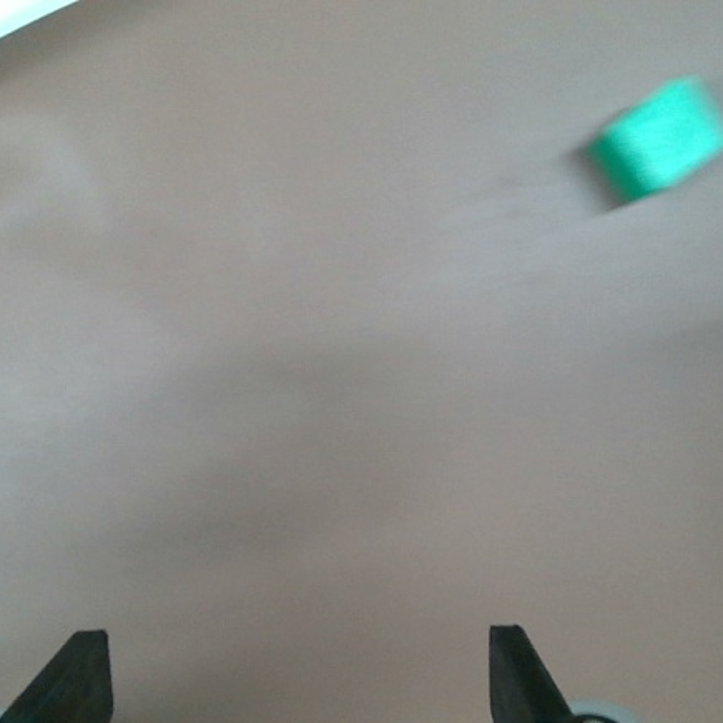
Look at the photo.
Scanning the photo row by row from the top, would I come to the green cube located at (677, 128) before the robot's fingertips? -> yep
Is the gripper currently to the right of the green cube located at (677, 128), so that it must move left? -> nope
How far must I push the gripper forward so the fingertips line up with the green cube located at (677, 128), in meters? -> about 0.233 meters
